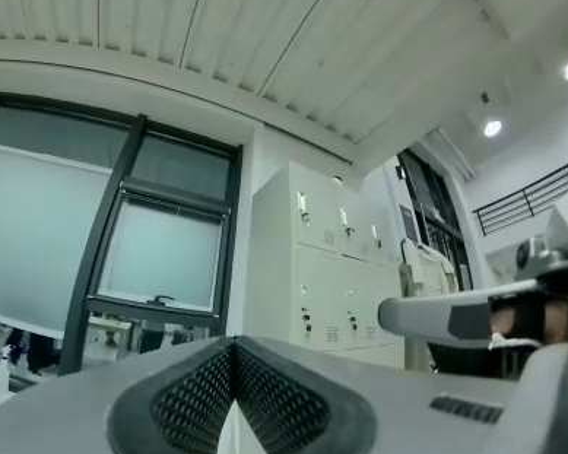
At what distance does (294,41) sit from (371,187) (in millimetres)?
1669

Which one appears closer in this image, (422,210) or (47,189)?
(47,189)

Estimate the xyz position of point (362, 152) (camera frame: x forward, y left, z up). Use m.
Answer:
(2.342, -0.863, 0.792)

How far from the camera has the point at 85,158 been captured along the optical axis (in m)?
1.210

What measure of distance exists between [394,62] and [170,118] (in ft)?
6.232

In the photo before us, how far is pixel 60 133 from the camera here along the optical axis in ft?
3.713

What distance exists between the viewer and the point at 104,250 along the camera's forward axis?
1047 millimetres

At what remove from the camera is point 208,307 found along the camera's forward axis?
54.23 inches

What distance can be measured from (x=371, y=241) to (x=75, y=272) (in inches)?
70.56

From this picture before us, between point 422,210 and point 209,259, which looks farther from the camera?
point 422,210

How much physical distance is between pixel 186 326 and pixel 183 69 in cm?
197.0

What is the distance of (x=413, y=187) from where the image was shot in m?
4.201

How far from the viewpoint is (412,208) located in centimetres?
297.3

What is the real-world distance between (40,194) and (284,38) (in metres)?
2.069

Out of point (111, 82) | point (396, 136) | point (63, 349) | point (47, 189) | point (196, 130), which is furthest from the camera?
point (396, 136)

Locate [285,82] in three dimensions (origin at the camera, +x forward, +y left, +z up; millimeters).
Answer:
(1715, -58, 1226)

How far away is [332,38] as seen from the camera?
1385 mm

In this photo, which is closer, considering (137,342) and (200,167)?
(137,342)

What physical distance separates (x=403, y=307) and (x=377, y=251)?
1.215m

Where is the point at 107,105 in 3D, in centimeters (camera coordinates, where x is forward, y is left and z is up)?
(130.3, 138.4, 103.7)

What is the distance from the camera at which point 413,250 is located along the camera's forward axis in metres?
1.993

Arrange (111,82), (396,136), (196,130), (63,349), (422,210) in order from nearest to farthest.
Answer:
(63,349)
(111,82)
(196,130)
(396,136)
(422,210)

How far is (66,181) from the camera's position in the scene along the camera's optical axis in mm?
1040
